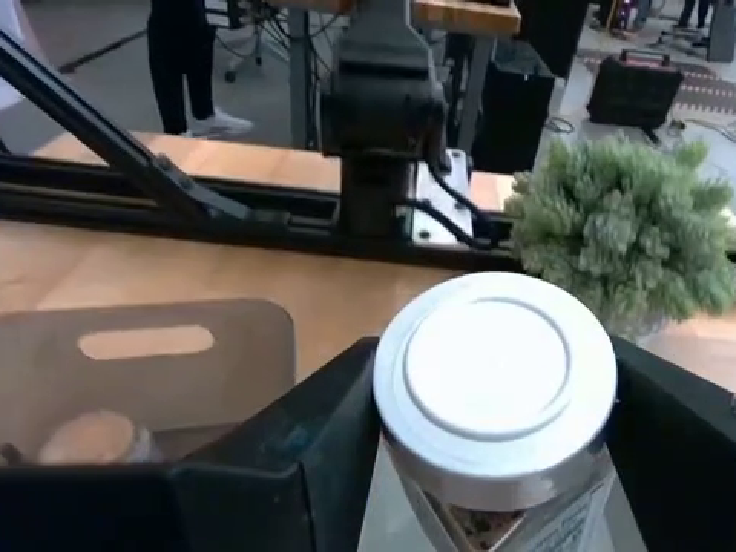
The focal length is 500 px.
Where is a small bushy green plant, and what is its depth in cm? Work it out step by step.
Pixel: (623, 230)
Edges: (512, 246), (735, 228)
Size in pixels = √((735 − 512)² + (246 − 228)²) = 224 px
True size ≈ 14.6 cm
Depth = focal length × true size / size in pixels = 500 × 14.6 / 224 = 32.6 cm
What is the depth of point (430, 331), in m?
0.09
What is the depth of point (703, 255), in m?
0.31
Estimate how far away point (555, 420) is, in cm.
8.2
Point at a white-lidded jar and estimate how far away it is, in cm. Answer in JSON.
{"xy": [496, 365], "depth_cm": 8.9}
